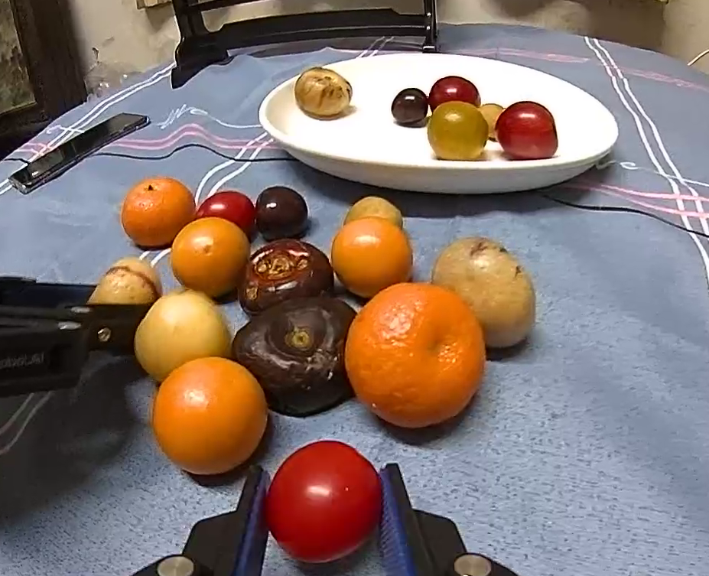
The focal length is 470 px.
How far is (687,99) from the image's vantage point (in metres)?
0.391

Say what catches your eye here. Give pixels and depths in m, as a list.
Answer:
- small red fruit (323, 499): 0.096 m

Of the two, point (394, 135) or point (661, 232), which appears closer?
point (661, 232)

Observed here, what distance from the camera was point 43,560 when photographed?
117 mm

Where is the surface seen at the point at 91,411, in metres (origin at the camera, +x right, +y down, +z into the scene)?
(-0.110, 0.049, 0.169)

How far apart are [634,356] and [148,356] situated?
19.1 cm

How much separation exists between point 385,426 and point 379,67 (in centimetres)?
35.6

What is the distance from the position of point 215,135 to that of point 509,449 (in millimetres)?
341

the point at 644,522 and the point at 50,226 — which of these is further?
the point at 50,226

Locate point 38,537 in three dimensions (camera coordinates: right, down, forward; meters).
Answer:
(-0.115, 0.086, 0.124)

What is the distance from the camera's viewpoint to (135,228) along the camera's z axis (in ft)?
0.815

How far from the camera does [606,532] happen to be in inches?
4.56

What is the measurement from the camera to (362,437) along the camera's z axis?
5.98 inches

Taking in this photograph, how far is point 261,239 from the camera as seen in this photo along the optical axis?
25.1 centimetres

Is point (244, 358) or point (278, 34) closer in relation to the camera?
point (244, 358)

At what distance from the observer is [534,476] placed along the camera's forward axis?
0.442 feet

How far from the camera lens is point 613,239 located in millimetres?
224

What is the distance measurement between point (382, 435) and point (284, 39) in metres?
0.600
